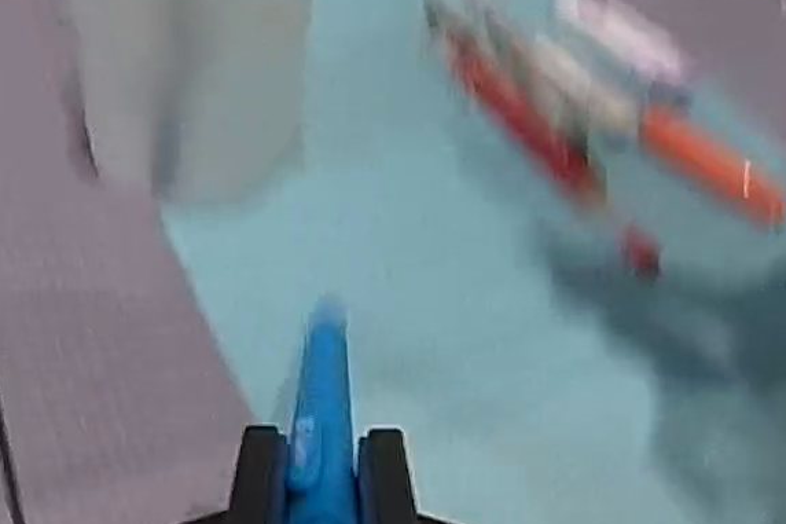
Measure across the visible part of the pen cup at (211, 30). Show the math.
Actual size ≈ 6.8 cm
Endpoints: (78, 45), (308, 20)
Size in the image = √((308 − 78)² + (45 − 20)²) = 231 px
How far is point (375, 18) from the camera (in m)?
0.37
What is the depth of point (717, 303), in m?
0.25
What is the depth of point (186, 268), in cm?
24.6
